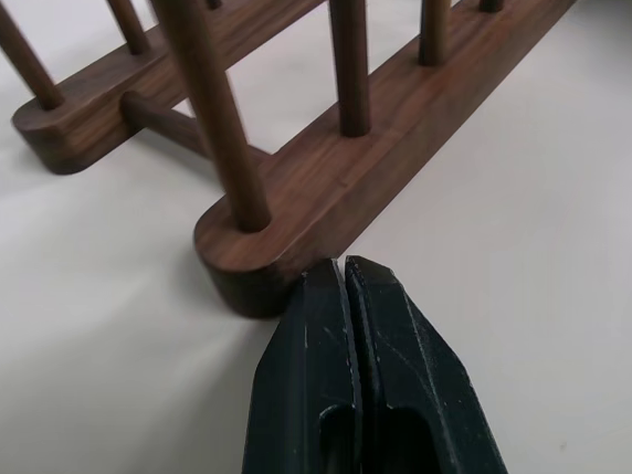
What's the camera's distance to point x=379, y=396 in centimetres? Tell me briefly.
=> 6.0 centimeters.
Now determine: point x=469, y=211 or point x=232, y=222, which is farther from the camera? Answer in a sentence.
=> I think point x=469, y=211.
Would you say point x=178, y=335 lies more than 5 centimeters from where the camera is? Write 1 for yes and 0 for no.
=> 1
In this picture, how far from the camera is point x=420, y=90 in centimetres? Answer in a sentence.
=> The camera is 12.0 centimeters from point x=420, y=90.
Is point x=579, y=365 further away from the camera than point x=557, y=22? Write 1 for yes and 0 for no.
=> 0
